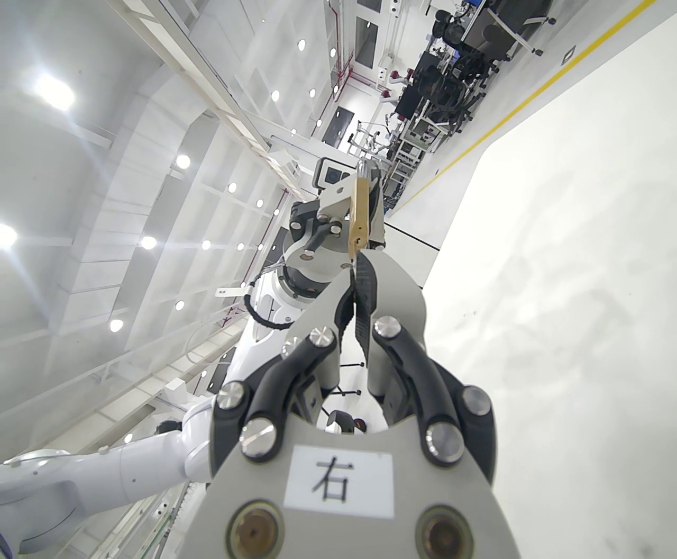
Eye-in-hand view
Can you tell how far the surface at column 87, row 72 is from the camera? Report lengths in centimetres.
Roughly 241.9 centimetres from the viewpoint.

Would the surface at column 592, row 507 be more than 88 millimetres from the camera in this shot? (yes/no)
yes

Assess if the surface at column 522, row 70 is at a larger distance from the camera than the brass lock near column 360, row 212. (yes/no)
yes

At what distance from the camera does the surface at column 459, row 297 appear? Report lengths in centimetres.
I'd say 40.2 centimetres.

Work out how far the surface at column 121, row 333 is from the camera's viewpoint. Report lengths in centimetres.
The surface at column 121, row 333 sits about 377.3 centimetres away.

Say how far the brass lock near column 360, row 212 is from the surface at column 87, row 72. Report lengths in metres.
Around 4.229 metres, point to point.

